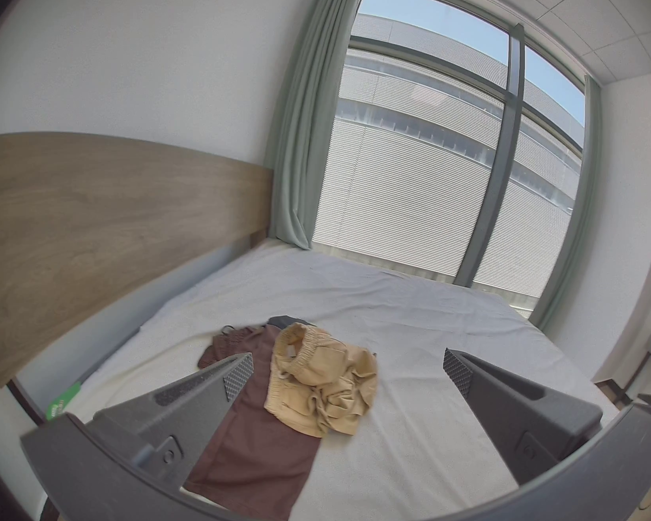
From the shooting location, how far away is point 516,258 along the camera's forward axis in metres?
1.320

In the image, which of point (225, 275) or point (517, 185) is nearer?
point (225, 275)

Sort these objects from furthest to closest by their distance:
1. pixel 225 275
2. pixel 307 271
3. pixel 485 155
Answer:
pixel 485 155 > pixel 307 271 > pixel 225 275

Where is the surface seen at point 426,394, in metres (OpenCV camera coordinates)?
(0.275, 0.381, 0.473)

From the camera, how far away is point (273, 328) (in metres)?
0.544

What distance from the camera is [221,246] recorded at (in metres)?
0.898

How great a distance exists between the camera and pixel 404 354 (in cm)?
62.2

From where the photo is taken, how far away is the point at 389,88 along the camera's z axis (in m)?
1.142

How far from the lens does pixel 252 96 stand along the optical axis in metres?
0.814

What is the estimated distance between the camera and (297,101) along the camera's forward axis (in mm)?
1055

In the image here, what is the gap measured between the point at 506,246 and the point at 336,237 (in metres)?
1.430

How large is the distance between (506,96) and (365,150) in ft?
4.459

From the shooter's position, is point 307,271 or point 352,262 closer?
point 307,271

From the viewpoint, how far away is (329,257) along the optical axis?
137.3 cm

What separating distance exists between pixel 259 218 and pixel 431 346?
115.3 centimetres

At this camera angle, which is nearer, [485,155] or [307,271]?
[307,271]

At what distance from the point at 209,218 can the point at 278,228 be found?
61.3 cm

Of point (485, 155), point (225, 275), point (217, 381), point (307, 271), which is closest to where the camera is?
point (217, 381)

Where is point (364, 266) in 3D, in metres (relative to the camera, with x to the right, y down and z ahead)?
(0.263, 0.042, 1.373)

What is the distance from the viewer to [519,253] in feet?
4.279

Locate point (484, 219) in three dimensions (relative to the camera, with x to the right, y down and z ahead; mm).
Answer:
(1244, -319, 1305)

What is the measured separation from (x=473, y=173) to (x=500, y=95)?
765mm

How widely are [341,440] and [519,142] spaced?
2.135m
